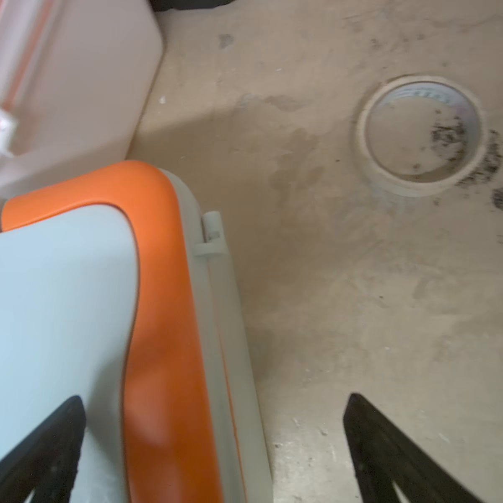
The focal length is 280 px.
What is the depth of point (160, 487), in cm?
8.9
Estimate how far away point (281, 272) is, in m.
0.245
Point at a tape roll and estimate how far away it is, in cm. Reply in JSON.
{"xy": [413, 86], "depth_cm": 23.8}
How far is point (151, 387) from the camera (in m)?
0.096
